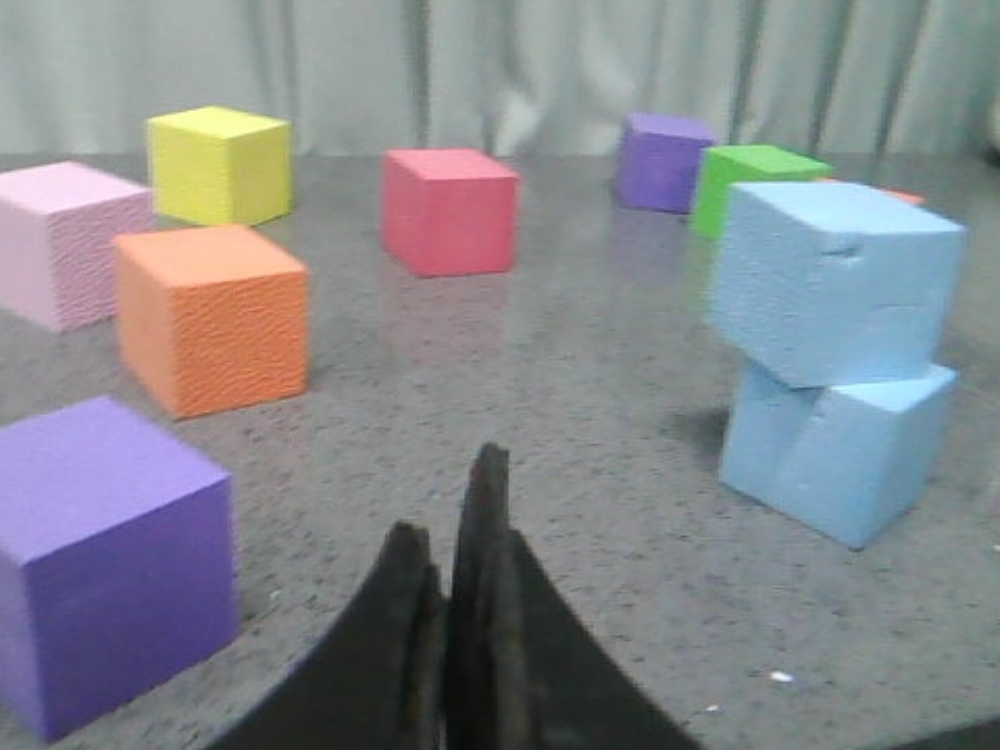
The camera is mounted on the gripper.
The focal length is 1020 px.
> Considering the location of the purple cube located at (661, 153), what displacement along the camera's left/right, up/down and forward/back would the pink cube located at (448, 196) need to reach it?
15.4cm right, 6.2cm up, 17.8cm forward
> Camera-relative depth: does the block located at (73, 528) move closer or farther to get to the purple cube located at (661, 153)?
farther
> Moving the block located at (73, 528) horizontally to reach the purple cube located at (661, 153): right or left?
right
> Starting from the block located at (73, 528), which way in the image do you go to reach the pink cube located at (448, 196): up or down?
up
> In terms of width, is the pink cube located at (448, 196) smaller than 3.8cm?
no
